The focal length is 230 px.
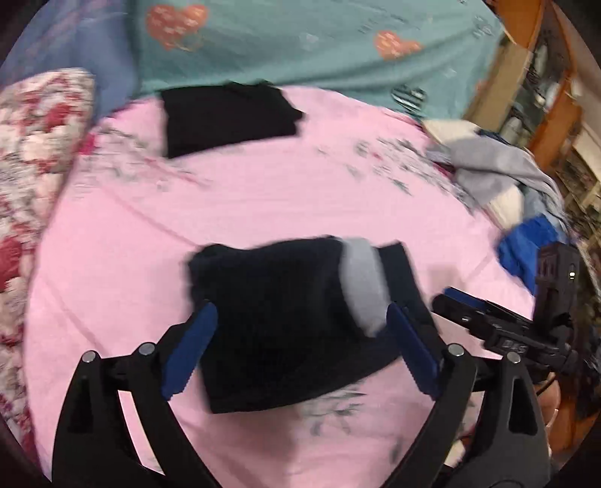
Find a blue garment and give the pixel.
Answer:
(526, 248)

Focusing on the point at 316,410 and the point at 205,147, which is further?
the point at 205,147

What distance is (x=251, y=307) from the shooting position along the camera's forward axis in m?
0.19

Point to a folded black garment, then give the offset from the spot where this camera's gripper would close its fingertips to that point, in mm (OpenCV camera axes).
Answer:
(225,116), offset (-139, -266, 245)

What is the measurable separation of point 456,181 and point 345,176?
1.238 ft

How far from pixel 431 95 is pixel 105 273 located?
1.03 metres

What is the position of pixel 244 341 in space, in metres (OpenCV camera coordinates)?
(-0.048, 0.087, 0.182)

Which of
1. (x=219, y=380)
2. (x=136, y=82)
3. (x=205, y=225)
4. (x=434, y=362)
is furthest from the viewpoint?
(x=136, y=82)

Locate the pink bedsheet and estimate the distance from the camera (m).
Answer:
(225, 210), 0.308 m

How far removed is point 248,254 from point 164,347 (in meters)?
0.15

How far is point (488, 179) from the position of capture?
485mm

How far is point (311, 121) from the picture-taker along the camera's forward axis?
460 millimetres

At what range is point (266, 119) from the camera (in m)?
0.40

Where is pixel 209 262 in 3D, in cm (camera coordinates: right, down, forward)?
(-8.7, 2.1, 21.1)

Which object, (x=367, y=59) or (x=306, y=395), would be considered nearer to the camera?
(x=306, y=395)

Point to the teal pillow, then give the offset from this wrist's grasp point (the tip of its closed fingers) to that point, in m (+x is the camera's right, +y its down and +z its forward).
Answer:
[301, 45], offset (0.002, -0.525, 0.300)

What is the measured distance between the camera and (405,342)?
0.09 meters

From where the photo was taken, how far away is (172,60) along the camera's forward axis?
1.239 feet

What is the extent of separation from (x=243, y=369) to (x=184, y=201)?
0.782 ft

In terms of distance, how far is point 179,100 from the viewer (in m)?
0.36

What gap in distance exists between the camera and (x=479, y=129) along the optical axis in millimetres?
546
